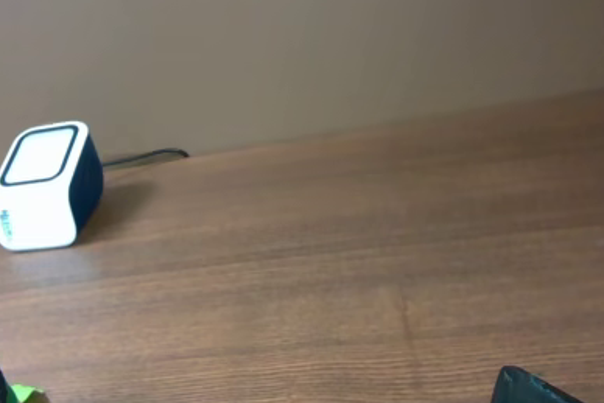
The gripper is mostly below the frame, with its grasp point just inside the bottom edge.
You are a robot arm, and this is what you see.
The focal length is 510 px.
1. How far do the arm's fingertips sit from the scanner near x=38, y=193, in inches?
17.2
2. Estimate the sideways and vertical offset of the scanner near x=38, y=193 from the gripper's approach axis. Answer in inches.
left: 8.0, then down: 4.7
